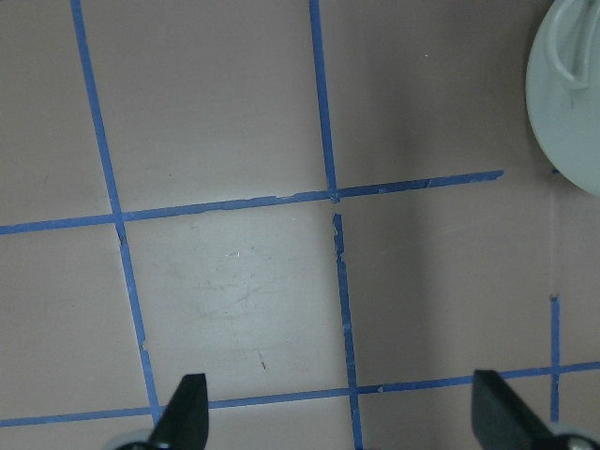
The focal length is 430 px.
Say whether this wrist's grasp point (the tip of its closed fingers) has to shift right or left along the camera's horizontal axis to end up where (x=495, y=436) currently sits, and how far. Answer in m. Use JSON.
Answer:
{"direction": "right", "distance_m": 0.045}

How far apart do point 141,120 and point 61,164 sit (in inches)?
3.95

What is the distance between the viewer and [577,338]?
0.501 m

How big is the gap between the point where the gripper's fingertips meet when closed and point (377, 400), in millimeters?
397

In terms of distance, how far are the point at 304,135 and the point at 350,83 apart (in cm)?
7.0

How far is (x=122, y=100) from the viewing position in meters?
0.451

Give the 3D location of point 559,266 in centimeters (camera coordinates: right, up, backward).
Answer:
(28.6, -4.8, -48.4)

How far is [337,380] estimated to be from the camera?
1.685ft

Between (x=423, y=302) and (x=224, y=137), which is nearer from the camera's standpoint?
(x=224, y=137)

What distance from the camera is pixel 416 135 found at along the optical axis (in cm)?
45.7

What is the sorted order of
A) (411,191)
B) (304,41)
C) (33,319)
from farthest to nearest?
(33,319), (411,191), (304,41)

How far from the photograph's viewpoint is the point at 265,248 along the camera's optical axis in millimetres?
481

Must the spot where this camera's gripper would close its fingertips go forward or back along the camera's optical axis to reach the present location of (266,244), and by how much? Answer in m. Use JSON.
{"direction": "forward", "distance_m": 0.320}

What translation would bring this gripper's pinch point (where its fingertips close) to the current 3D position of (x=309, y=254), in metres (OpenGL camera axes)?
(-0.005, 0.025, -0.322)

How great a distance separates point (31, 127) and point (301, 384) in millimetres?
413

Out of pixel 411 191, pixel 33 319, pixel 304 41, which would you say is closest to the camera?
pixel 304 41

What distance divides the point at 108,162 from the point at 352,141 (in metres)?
0.262

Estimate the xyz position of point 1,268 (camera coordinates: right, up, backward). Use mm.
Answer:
(-342, -50, -488)

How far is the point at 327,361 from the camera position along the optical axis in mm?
509

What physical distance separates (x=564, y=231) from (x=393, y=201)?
7.60 inches

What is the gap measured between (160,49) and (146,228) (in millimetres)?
188

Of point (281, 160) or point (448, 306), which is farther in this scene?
point (448, 306)

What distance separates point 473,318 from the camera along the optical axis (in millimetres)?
497

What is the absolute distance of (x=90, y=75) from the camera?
0.446 m

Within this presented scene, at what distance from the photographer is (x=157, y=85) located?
0.448 metres

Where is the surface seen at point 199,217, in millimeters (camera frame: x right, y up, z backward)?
(-115, 7, -475)

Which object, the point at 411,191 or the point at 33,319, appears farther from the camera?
the point at 33,319
